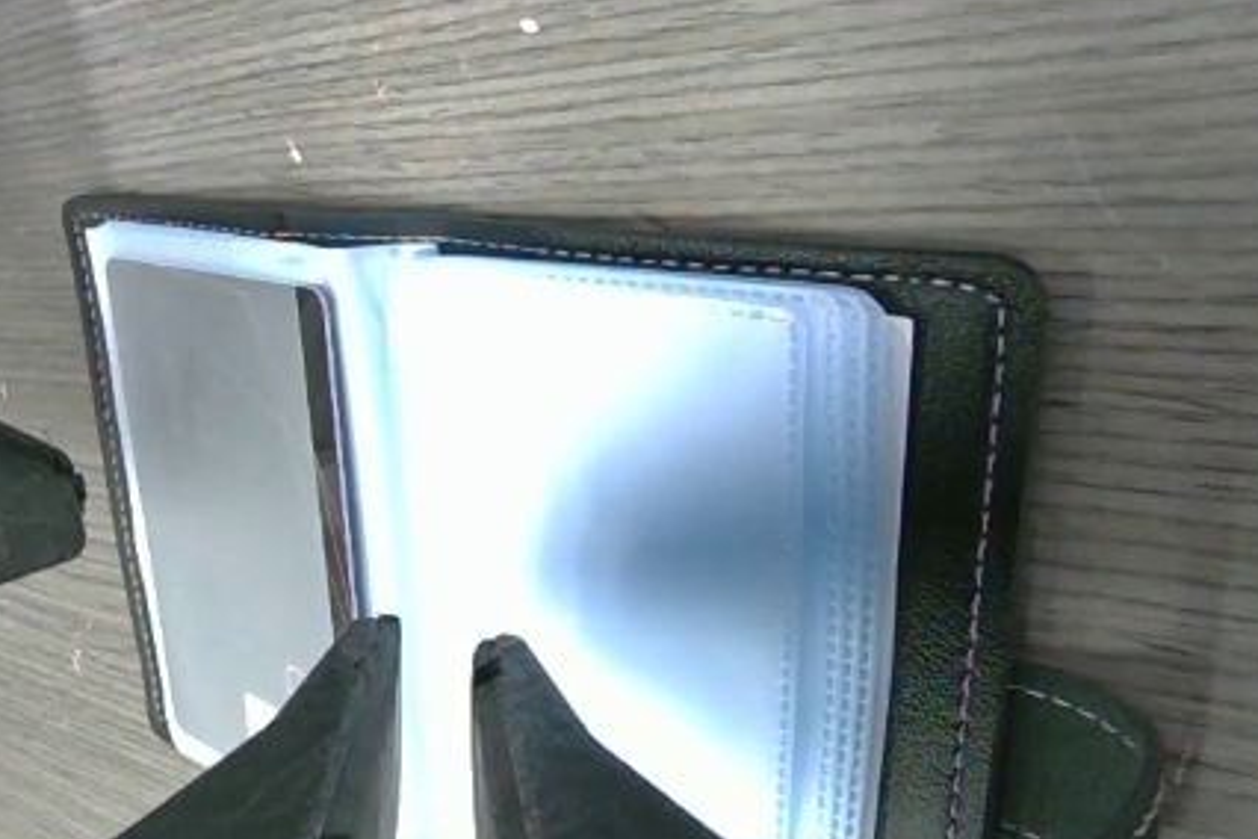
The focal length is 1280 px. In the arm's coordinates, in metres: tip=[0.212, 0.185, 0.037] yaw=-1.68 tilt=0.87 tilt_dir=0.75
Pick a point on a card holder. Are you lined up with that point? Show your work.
Card holder: at (964, 296)
Spot straight below the gripper: (517, 615)
Gap right in the image ≈ 0.048 m
Gap up in the image ≈ 0.046 m
Image right, in the arm's axes = (cos(yaw), sin(yaw)) = (cos(-1.68), sin(-1.68)) = (-0.109, -0.994)
Image up, in the arm's axes = (-sin(yaw), cos(yaw)) = (0.994, -0.109)
Move = gap right · image right + gap up · image up = 0.048 · (-0.109, -0.994) + 0.046 · (0.994, -0.109) = (0.040, -0.053) m
Target = tip + move = (0.212, 0.185) + (0.040, -0.053) = (0.252, 0.132) m
Distance to move = √(0.040² + (-0.053)²) = 0.066 m
Lined up (within 0.02 m)? 0.066 ≥ 0.02, so no
